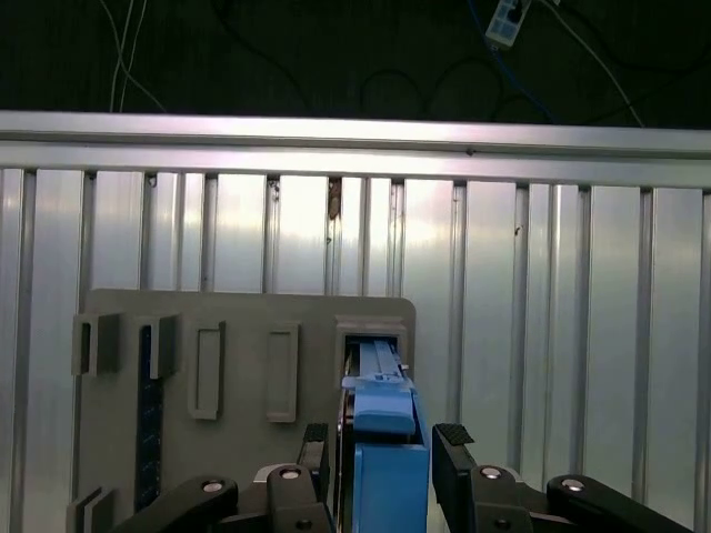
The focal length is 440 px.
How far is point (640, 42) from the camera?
3.643 ft

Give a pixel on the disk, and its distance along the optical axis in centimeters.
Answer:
(382, 414), 11.7 centimeters

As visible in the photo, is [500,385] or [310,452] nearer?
[310,452]

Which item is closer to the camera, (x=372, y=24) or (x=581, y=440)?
(x=581, y=440)

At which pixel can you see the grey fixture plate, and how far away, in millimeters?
(244, 322), 272 millimeters

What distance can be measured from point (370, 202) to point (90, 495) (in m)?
0.250

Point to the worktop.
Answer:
(556, 311)

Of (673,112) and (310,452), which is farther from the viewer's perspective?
(673,112)

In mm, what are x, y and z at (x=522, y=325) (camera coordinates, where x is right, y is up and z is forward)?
(109, -35, 283)

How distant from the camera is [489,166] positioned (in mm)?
282

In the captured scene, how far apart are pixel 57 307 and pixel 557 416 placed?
0.330 m

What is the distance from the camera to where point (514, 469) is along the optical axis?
0.280 m

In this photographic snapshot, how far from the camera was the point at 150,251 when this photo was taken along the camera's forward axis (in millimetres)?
285

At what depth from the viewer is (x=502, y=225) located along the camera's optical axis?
0.282 metres

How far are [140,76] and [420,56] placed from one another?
2.394 feet

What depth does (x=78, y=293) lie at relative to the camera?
283mm

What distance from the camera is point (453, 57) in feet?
3.651

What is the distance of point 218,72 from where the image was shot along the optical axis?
1.136m

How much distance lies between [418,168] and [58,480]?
308mm

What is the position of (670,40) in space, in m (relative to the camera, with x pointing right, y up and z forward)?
(0.809, 0.589, 1.111)
